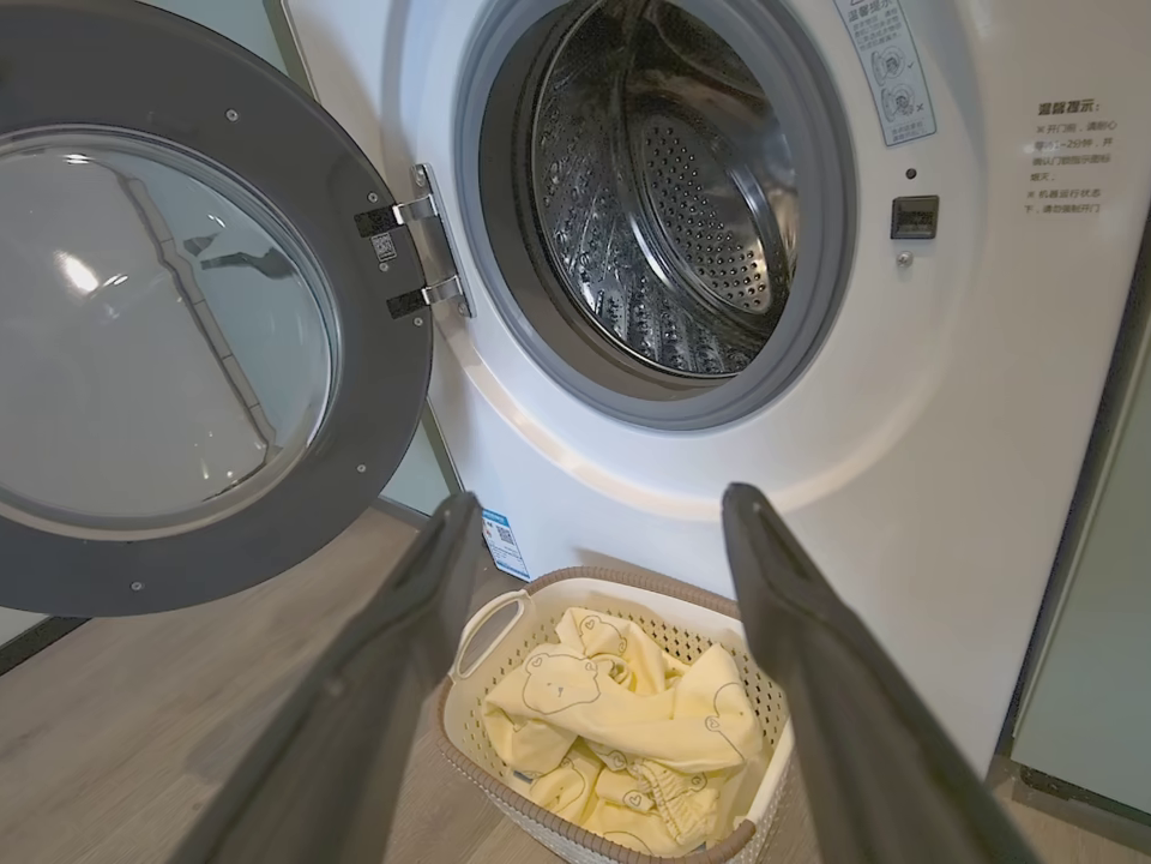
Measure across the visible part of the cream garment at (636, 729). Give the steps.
Real span ≈ 23.4 cm
Opposite edges: (511, 672), (745, 780)
Span in pixels = √((745 - 511)² + (780 - 672)²) = 258 px
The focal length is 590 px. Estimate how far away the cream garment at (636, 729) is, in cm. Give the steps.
Distance from the camera = focal length × real span / span in pixels = 590 × 23.4 / 258 = 53.5 cm
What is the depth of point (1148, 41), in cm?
21.3
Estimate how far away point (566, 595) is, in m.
0.642
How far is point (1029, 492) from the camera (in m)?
0.338
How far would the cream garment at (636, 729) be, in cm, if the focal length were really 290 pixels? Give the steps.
Distance from the camera = focal length × real span / span in pixels = 290 × 23.4 / 258 = 26.3 cm
